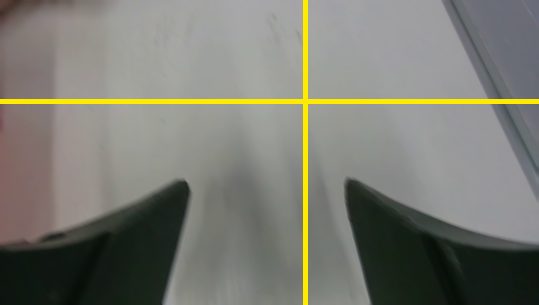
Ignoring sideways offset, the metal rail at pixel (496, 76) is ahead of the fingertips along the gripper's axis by 148 mm.
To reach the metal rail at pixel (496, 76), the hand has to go right.
